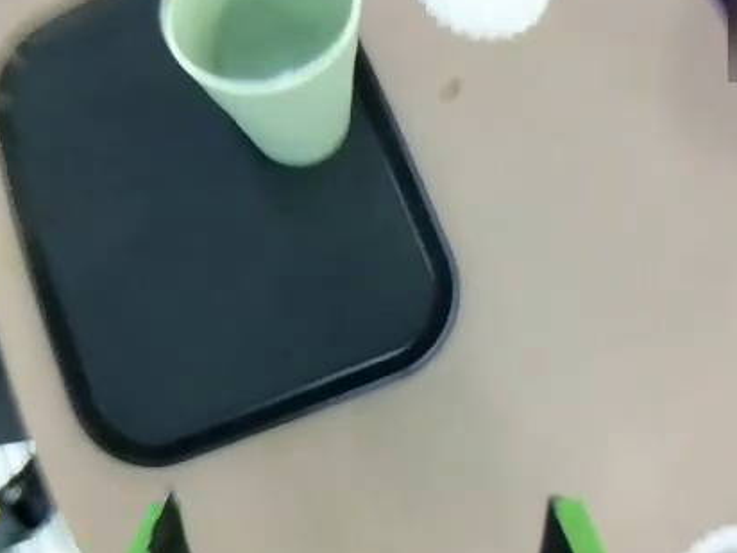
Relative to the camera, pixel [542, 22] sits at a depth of 42.7 centimeters.
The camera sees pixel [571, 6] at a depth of 42.8 centimeters.
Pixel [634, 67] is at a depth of 42.1 centimeters.
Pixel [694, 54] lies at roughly 42.2 centimeters from the camera.
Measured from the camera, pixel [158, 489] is 39.4 centimeters away.
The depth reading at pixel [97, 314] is 40.5 centimeters.
